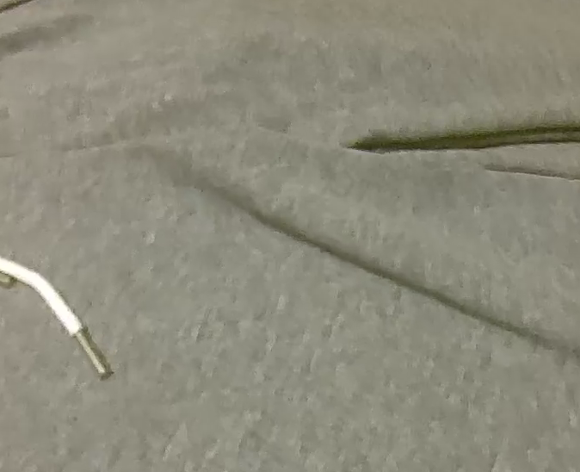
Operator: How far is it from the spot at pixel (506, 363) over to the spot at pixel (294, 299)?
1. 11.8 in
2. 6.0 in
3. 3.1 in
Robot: 3.
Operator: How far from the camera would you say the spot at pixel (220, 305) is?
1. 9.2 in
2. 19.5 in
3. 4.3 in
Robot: 1.
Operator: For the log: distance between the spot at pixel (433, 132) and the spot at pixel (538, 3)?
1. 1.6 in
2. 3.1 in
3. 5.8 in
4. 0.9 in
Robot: 3.
